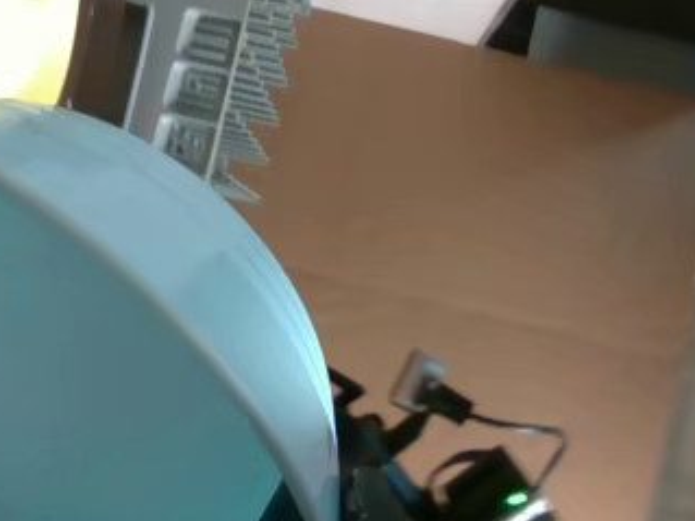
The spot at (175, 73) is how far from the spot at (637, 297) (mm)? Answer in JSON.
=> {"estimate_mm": 894}
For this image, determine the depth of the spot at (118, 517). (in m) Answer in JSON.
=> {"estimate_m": 0.14}
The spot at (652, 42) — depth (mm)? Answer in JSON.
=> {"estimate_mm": 1268}
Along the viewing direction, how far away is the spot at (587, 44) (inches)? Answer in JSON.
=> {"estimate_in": 49}
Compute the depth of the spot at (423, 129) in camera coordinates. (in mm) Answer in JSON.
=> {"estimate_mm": 1119}
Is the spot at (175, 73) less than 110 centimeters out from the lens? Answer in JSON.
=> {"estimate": true}
